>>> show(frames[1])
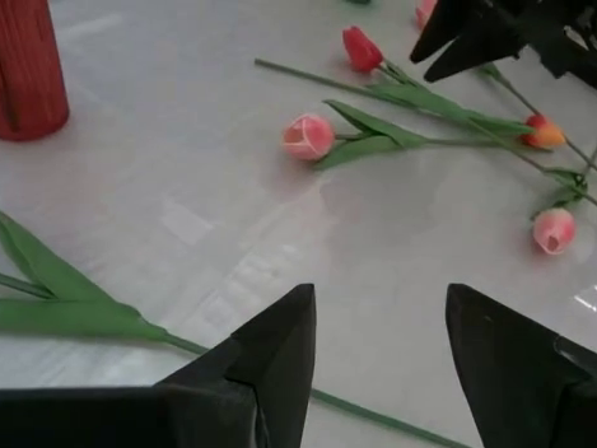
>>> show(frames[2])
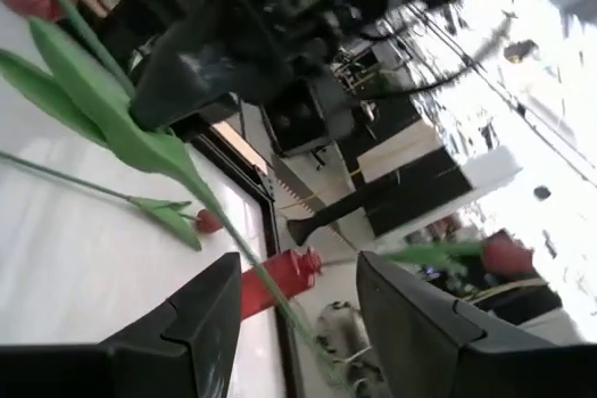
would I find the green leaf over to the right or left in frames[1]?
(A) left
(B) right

(A) left

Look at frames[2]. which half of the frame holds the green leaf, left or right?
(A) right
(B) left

(B) left

